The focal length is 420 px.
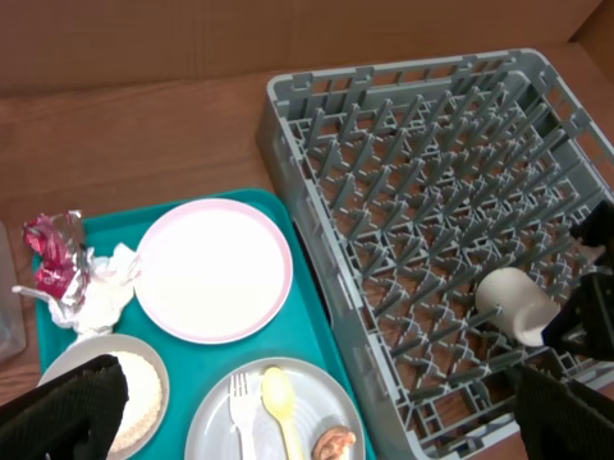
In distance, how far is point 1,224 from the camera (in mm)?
471

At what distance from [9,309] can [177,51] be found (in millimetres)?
404

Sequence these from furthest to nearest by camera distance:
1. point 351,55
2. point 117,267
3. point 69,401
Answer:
point 351,55 > point 117,267 > point 69,401

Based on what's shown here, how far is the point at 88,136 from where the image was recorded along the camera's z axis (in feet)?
1.907

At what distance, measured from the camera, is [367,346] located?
420 millimetres

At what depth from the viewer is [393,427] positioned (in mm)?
401

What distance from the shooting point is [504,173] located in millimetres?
667

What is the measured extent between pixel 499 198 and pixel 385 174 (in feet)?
0.660

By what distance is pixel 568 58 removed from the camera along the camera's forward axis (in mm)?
871

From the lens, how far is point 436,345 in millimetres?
518

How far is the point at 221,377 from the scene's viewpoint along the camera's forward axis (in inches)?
18.35

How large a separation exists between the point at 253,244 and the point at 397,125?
0.310 metres

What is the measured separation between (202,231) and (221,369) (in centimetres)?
17.3

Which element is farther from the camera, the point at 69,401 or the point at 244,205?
the point at 244,205

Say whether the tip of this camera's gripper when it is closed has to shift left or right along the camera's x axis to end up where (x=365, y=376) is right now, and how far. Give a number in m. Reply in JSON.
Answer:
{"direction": "right", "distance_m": 0.060}

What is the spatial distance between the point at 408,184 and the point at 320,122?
158mm

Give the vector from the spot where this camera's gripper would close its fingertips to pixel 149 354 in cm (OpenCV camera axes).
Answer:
(-16.6, 9.5, 33.9)

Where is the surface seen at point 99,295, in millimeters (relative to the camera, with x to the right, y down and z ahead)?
(-224, 71, 456)

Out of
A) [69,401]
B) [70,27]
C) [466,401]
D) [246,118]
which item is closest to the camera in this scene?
[69,401]

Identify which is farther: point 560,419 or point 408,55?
point 408,55

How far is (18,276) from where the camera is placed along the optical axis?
482 mm

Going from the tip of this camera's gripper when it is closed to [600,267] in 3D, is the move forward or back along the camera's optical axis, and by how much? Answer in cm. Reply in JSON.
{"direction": "forward", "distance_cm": 24.9}

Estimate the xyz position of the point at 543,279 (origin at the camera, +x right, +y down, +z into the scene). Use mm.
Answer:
(340, 71, 582)

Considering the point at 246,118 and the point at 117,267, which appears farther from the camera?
the point at 246,118

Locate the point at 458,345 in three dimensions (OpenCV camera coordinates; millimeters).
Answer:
(187, 143, 504)

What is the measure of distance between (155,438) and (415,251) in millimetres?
357

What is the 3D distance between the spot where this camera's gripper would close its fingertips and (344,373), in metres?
0.408
